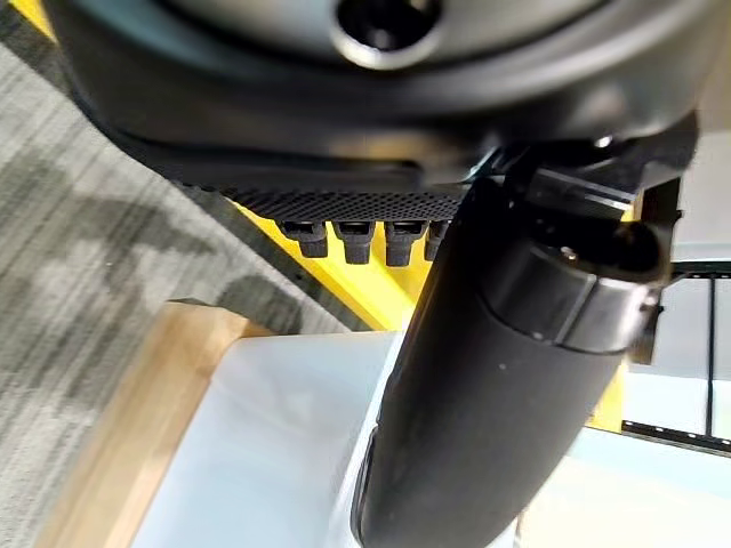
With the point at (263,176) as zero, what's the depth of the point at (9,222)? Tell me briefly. Around 35.7 cm, I think.
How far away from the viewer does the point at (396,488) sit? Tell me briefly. That's 7.6 cm.
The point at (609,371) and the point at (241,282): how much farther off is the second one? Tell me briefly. Estimated 59.4 cm.
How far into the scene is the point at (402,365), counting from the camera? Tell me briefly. Estimated at 7.3 cm.
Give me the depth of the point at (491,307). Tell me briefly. I'd estimate 5.5 cm.
